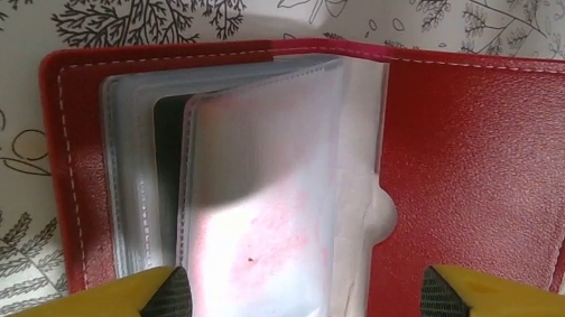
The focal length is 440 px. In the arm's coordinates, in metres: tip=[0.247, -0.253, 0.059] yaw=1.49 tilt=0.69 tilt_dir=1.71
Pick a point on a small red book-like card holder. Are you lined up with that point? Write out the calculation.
Small red book-like card holder: at (493, 139)
Spot straight below the gripper: (253, 244)
Offset right in the picture ≈ 0.063 m
Offset up in the picture ≈ 0.020 m
Picture right, in the arm's axes = (cos(yaw), sin(yaw)) = (cos(1.49), sin(1.49)) = (0.081, 0.997)
Picture up, in the arm's axes = (-sin(yaw), cos(yaw)) = (-0.997, 0.081)
Move = offset right × picture right + offset up × picture up = 0.063 × (0.081, 0.997) + 0.020 × (-0.997, 0.081) = (-0.015, 0.064) m
Goal = tip + move = (0.247, -0.253) + (-0.015, 0.064) = (0.232, -0.189) m
Length of the move = √((-0.015)² + 0.064²) = 0.066 m
Lined up (within 0.02 m)? 0.066 ≥ 0.02, so no
